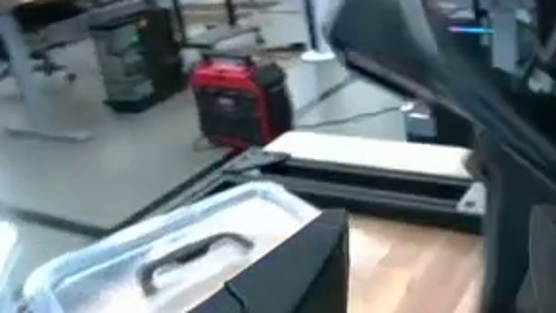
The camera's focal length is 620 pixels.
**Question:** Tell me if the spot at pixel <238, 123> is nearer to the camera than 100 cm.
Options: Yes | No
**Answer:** No

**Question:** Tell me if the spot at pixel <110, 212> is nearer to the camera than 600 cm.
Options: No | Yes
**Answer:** Yes

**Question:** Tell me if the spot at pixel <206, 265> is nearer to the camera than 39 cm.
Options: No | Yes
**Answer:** No

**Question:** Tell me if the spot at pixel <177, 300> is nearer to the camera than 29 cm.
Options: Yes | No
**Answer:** No

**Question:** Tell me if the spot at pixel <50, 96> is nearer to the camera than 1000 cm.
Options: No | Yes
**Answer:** Yes

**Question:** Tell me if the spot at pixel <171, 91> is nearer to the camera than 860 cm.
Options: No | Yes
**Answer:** Yes

